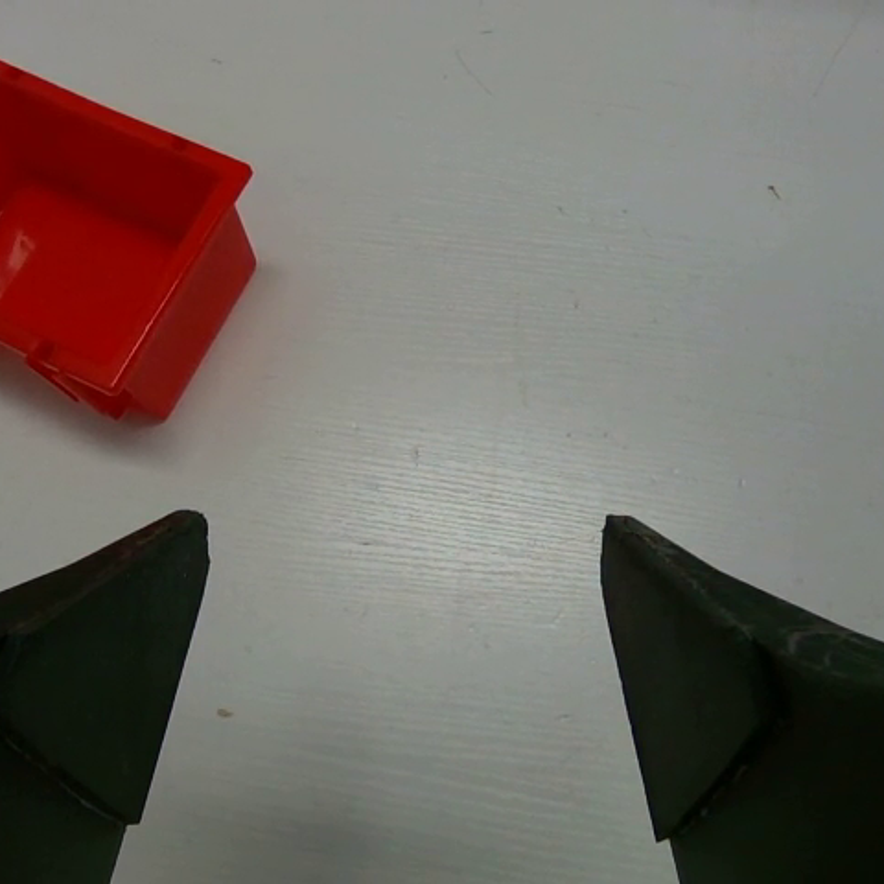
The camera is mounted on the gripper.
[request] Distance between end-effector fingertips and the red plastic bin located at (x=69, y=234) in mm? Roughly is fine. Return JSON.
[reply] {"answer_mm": 340}
